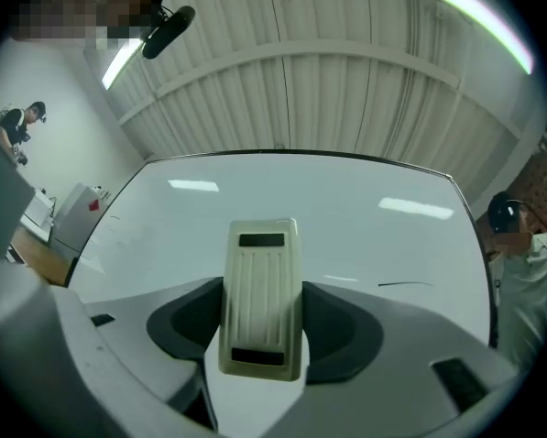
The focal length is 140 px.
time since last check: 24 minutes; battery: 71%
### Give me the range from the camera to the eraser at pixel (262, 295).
78 millimeters

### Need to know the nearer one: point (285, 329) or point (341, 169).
point (285, 329)

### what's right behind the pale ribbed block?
a big whiteboard

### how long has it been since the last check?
it's been 24 minutes since the last check.

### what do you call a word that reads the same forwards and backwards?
a word like that is called a palindrome.

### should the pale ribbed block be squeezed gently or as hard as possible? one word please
gently

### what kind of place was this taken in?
indoors, under a ribbed ceiling

